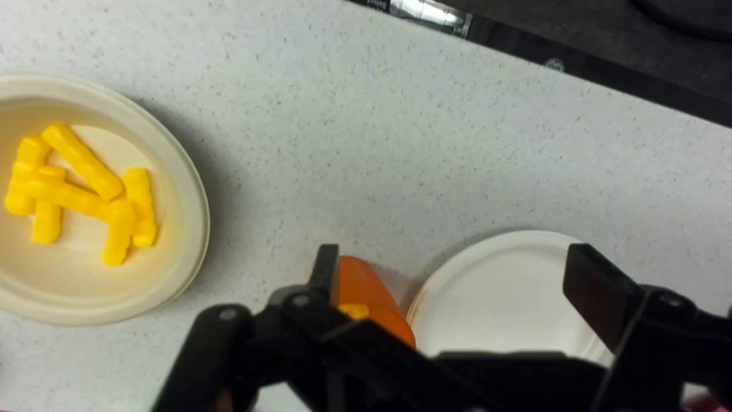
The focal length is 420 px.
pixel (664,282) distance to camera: 37.6 centimetres
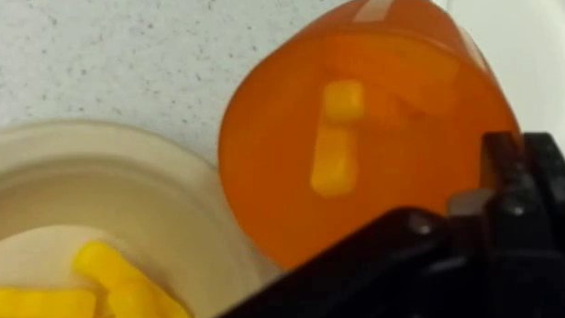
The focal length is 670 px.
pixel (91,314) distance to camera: 27.2 centimetres
